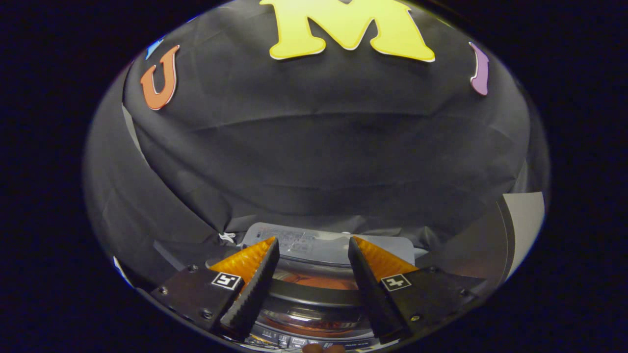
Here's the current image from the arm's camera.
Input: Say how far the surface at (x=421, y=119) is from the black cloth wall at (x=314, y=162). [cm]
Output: Approximately 26.5 centimetres.
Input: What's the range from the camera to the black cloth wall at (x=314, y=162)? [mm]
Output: Approximately 361 millimetres.
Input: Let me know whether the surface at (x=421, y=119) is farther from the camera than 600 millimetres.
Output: No.
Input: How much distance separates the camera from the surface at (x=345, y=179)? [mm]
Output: Approximately 380 millimetres.
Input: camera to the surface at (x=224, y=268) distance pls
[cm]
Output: Approximately 8.0 centimetres.
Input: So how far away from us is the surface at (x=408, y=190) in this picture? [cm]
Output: Approximately 37.9 centimetres.
